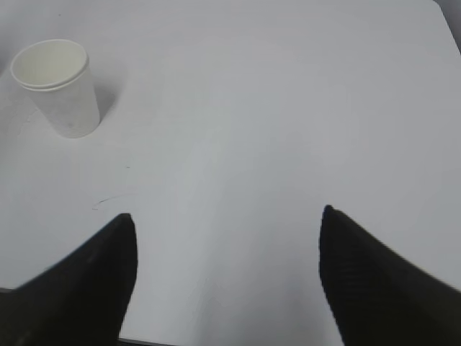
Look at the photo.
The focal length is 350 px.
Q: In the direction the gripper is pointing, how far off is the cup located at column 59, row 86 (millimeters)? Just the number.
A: 252
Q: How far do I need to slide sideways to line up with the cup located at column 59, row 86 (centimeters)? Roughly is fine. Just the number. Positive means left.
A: 16
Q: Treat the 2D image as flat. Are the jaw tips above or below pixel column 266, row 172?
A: below
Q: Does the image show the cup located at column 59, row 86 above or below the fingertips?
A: above
